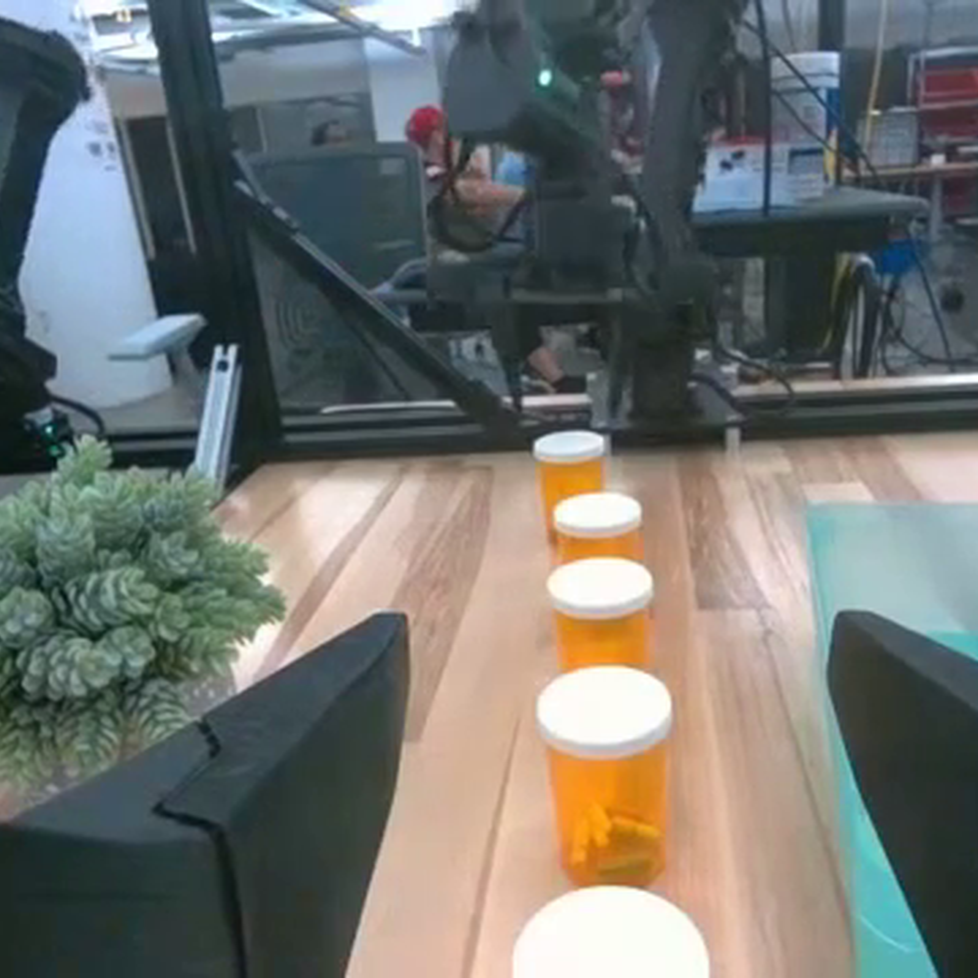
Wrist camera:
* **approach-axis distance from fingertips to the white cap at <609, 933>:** 6.7 cm
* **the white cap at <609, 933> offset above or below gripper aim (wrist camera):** down: 12.0 cm
